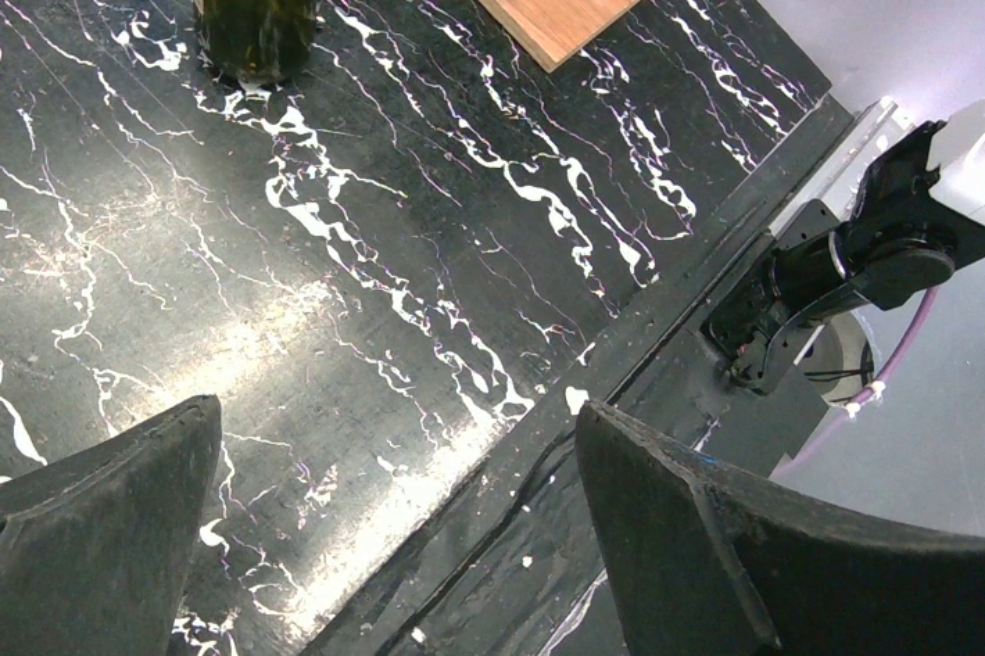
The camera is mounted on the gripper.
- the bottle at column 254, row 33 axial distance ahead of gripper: 28.7 centimetres
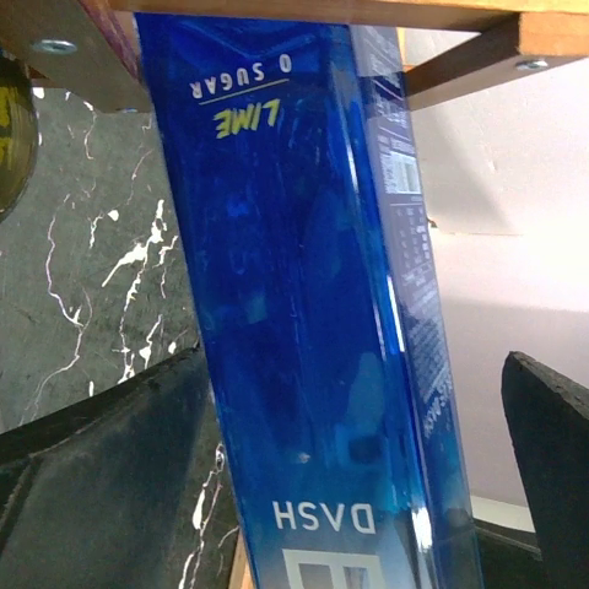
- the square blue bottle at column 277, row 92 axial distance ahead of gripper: 3.5 centimetres
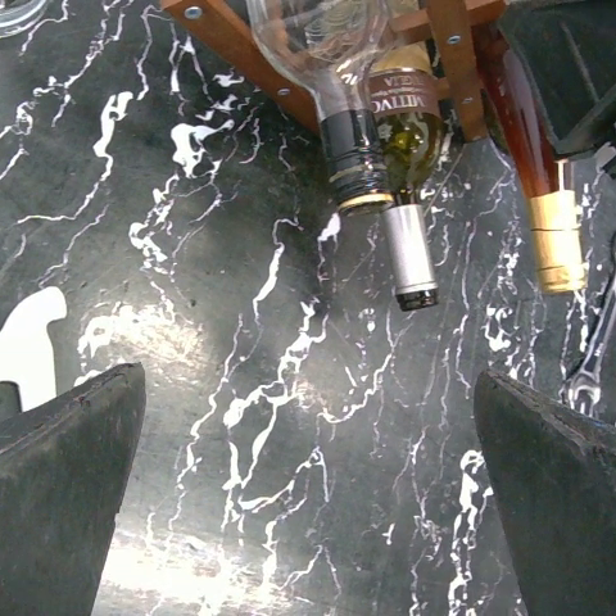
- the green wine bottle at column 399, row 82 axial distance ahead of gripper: 24.9 centimetres
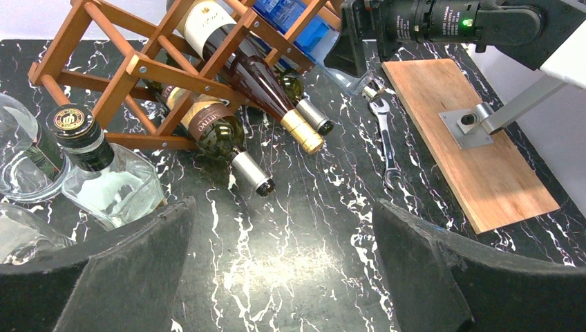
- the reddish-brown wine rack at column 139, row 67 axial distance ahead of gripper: 19.0 centimetres
